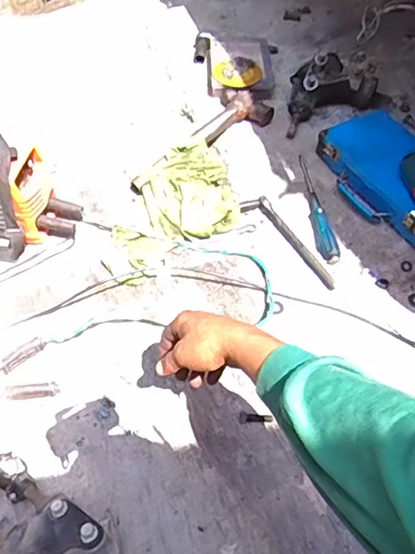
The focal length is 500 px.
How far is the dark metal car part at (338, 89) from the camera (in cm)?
103.9
